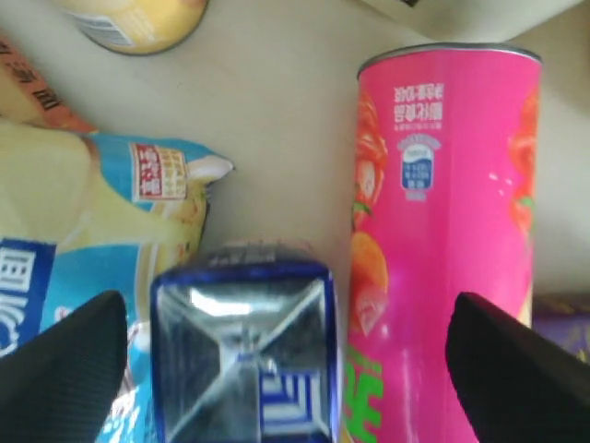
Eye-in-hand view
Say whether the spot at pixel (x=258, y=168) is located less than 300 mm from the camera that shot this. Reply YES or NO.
YES
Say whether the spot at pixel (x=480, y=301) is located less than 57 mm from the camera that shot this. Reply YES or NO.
NO
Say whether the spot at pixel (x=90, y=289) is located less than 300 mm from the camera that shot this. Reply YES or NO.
YES
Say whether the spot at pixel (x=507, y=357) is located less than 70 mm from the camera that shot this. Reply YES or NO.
NO
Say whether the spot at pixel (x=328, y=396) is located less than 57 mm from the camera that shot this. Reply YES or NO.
NO
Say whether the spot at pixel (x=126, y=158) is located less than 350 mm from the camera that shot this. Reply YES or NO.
YES
